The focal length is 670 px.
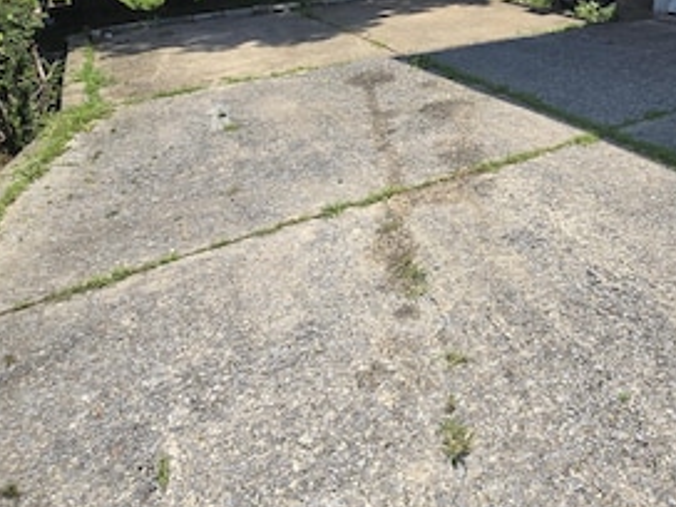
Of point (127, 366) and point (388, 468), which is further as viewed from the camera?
point (127, 366)

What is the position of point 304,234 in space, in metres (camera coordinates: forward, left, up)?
(3.72, 0.14, 0.12)

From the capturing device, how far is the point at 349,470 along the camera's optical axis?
2.29 m

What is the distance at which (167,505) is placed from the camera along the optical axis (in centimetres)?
234

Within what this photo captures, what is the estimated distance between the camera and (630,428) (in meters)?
2.17

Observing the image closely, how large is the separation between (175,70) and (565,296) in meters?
5.70

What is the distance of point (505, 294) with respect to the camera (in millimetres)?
2933

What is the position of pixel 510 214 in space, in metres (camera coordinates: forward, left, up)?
(3.54, -0.95, 0.21)

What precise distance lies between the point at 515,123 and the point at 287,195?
5.80 feet

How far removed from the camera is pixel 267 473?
2357 mm

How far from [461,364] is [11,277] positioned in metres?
2.36

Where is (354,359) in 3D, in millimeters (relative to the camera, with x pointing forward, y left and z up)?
(2761, -97, -391)

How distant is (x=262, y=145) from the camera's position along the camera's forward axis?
16.6 feet

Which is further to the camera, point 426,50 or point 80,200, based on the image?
point 426,50

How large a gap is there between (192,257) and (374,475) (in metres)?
1.81

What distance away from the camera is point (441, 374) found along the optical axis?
102 inches

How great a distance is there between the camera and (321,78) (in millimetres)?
6529

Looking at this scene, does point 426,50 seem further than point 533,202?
Yes

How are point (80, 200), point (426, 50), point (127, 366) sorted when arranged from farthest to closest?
point (426, 50)
point (80, 200)
point (127, 366)

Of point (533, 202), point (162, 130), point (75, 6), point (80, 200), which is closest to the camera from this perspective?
point (533, 202)

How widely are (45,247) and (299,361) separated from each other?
6.21 ft

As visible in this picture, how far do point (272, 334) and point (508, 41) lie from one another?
17.4 feet

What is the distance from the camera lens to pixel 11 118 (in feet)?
18.6
